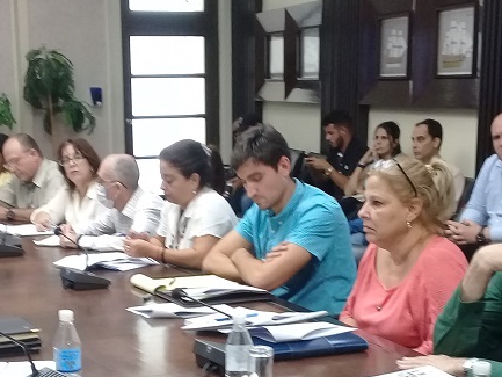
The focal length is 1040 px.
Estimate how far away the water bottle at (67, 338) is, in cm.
230.6
